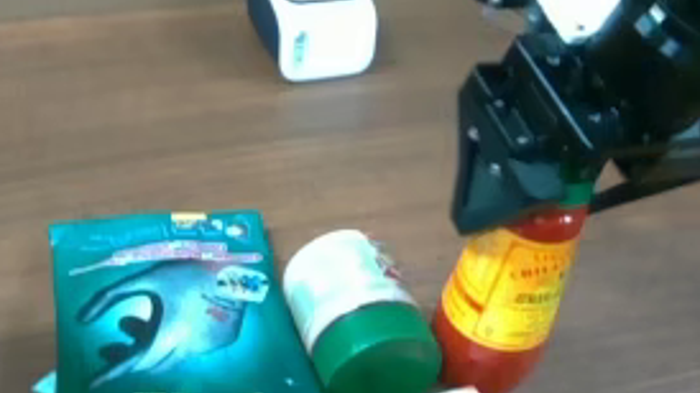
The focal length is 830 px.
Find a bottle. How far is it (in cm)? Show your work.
Location: (502, 294)
Endpoints: (457, 265), (559, 299)
Size in the image = sqrt((559 - 457)^2 + (299 - 265)^2) = 108 px
Real size: about 5.4 cm
Distance = focal length * real size / size in the image = 830 * 5.4 / 108 = 41.5 cm
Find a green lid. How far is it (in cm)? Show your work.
Location: (376, 353)
Endpoints: (320, 379), (429, 336)
Size in the image = sqrt((429 - 320)^2 + (379 - 336)^2) = 117 px
Real size: about 6.0 cm
Distance = focal length * real size / size in the image = 830 * 6.0 / 117 = 42.6 cm
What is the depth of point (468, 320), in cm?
43.6
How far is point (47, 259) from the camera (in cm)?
53.5
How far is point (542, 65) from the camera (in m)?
0.347
